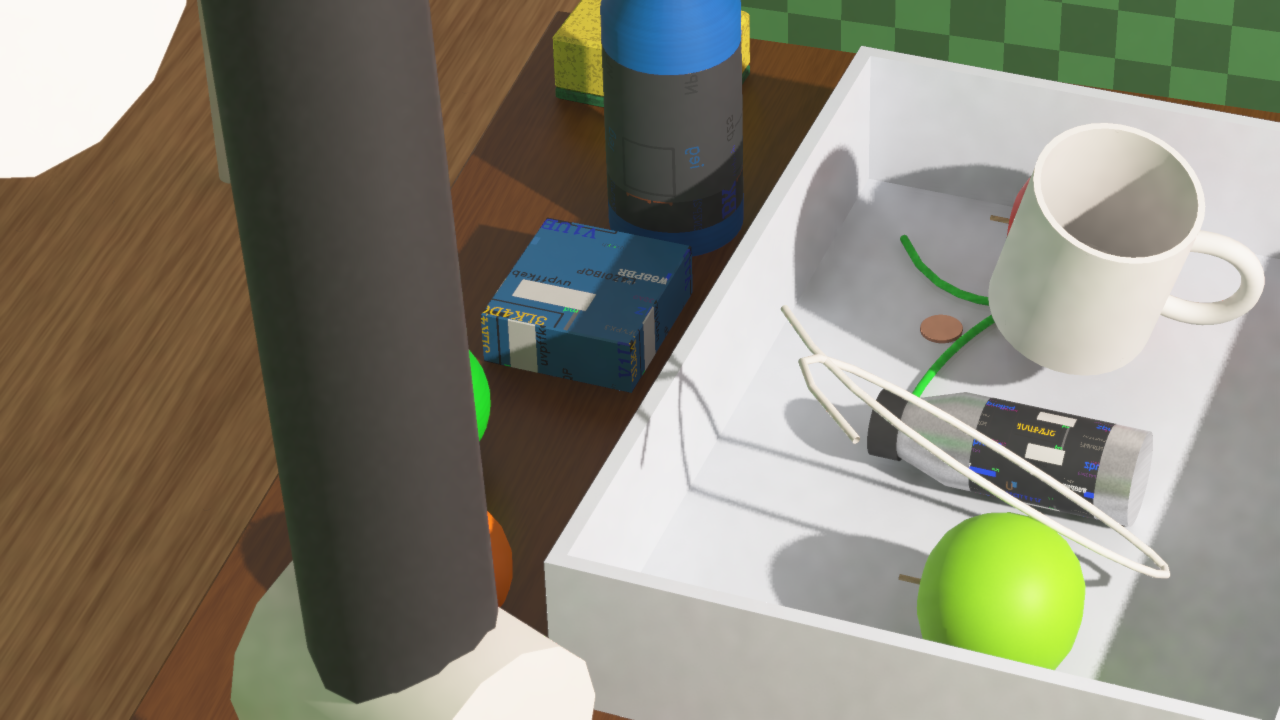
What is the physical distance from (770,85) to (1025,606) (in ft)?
1.581

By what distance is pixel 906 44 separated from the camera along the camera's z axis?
2078 mm

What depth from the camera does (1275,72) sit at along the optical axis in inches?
79.26

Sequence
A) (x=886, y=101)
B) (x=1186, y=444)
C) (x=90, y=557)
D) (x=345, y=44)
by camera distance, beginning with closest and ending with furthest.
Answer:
1. (x=345, y=44)
2. (x=1186, y=444)
3. (x=886, y=101)
4. (x=90, y=557)

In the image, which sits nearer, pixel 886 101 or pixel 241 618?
pixel 241 618

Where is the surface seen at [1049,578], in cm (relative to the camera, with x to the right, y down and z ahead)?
(16.3, 8.7, 136.9)

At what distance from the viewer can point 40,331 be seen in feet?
10.263

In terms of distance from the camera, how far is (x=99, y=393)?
305.4 centimetres

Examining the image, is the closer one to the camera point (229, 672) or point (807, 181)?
point (229, 672)

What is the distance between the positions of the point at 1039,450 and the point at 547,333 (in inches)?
9.47

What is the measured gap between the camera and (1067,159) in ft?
4.906

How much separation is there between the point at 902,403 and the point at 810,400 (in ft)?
0.234

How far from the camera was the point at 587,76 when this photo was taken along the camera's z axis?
1752 mm

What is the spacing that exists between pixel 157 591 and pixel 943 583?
1.560m

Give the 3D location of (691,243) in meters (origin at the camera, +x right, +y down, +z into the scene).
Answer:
(0.025, -0.056, 1.652)

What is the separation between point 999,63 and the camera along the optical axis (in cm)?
206.7

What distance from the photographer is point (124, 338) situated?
10.224 ft
